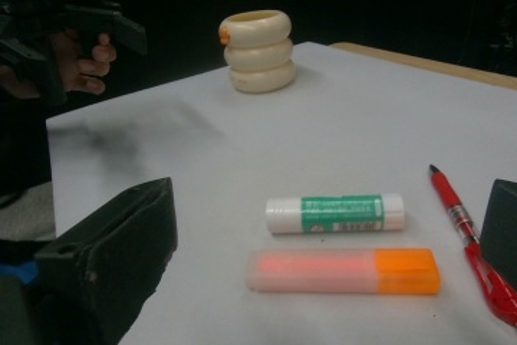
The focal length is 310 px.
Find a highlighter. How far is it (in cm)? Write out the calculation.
Position in the image: (391, 269)
Opposite edges: (247, 271), (438, 271)
Size in pixels = 438 − 247 = 191 px
True size ≈ 11.2 cm
Depth = focal length × true size ÷ size in pixels = 310 × 11.2 ÷ 191 = 18.2 cm
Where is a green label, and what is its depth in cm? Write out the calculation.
Position in the image: (332, 213)
Opposite edges: (302, 215), (382, 212)
Size in pixels = √((382 − 302)² + (215 − 212)²) = 80 px
True size ≈ 5.5 cm
Depth = focal length × true size ÷ size in pixels = 310 × 5.5 ÷ 80 = 21.3 cm
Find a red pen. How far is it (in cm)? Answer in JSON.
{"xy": [504, 299], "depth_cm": 16.6}
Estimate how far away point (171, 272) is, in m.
0.21
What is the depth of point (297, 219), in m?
0.22
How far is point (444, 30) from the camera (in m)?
1.40
